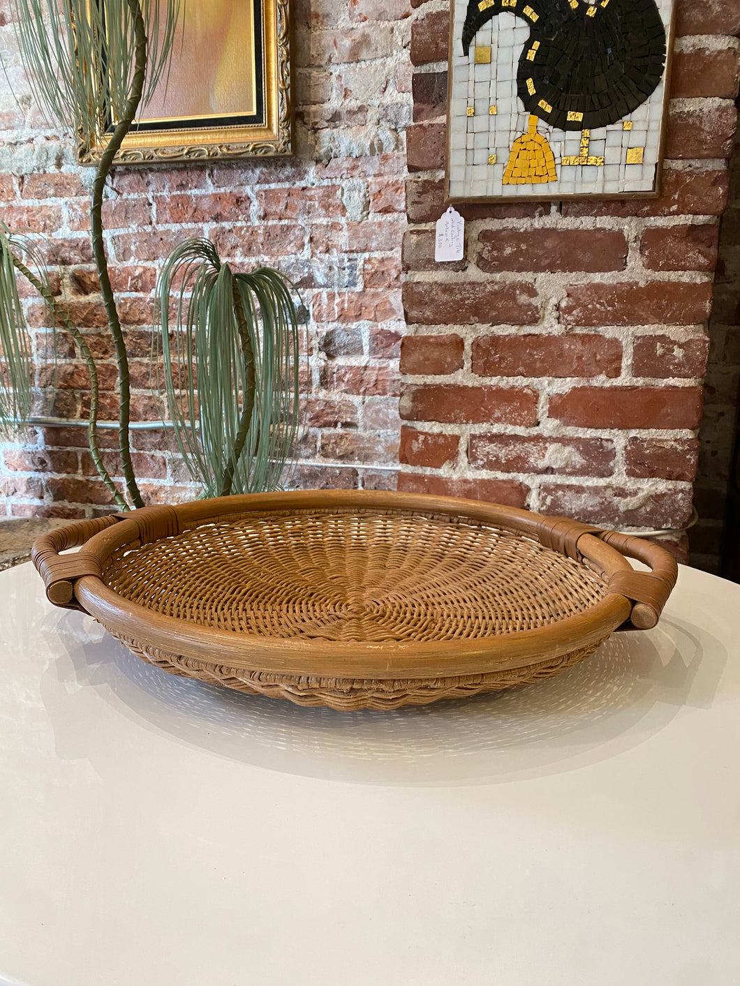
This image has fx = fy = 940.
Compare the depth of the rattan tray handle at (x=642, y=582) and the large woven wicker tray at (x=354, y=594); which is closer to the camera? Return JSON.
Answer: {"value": "rattan tray handle"}
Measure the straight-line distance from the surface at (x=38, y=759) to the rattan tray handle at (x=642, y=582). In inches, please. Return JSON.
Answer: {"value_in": 16.7}
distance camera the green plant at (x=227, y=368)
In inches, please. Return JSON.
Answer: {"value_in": 50.9}
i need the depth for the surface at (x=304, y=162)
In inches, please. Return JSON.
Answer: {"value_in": 61.4}
